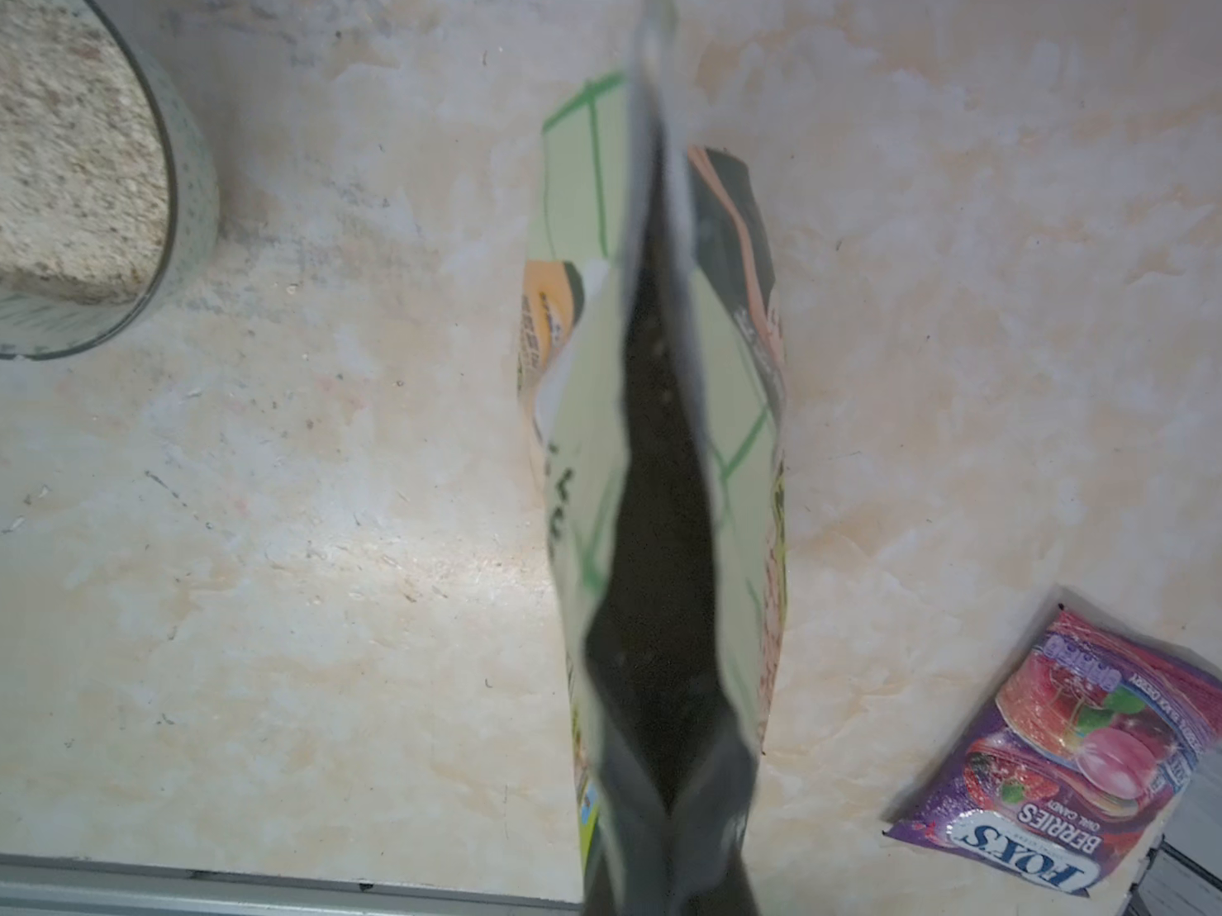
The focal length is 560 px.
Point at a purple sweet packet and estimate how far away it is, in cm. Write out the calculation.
Location: (1072, 740)
Opposite edges: (991, 866), (1160, 650)
Size in the image = sqrt((1160 - 991)^2 + (866 - 650)^2) = 274 px
Actual size ≈ 14.6 cm
Distance from the camera = focal length * actual size / size in the image = 560 * 14.6 / 274 = 29.8 cm
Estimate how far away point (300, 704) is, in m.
0.295
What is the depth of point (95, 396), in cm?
24.7
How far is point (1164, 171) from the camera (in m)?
0.235
